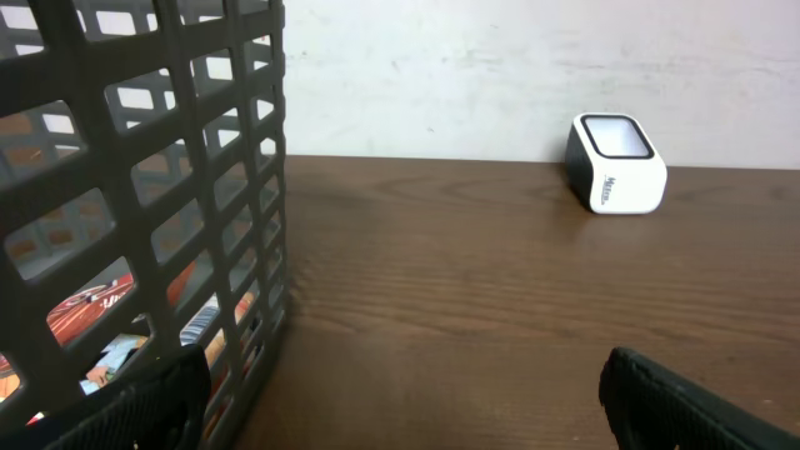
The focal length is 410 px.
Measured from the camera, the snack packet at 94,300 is 218 millimeters away.
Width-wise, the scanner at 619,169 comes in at 117 millimeters.
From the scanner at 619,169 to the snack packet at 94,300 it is 484 millimeters.
